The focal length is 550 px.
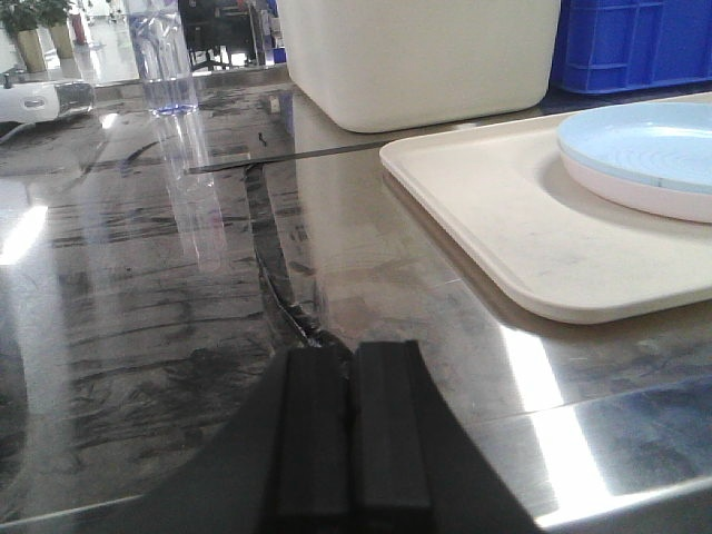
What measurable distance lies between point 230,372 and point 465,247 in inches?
5.65

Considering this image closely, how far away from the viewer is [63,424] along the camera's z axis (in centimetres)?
20.7

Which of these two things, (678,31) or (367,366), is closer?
(367,366)

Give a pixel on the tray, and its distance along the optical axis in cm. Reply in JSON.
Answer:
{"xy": [501, 213], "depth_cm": 33.6}

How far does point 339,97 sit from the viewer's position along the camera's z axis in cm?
51.7

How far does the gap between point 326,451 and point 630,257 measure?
250mm

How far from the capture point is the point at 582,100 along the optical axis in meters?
0.565

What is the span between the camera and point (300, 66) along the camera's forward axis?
0.634 metres

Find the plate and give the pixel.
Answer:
(651, 156)

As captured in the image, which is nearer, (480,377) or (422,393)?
(422,393)

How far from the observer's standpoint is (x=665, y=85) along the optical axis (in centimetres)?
55.4

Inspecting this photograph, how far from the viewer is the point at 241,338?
0.817 feet

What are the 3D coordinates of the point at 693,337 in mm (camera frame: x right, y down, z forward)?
(145, 39, 230)

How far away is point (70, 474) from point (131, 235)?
19.5 centimetres

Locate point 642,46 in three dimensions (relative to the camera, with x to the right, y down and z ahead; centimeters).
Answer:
(28.9, -19.3, 53.8)

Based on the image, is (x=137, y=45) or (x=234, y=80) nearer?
(x=137, y=45)

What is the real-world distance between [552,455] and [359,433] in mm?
125

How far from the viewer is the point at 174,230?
1.177 feet

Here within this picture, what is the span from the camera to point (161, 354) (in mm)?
243
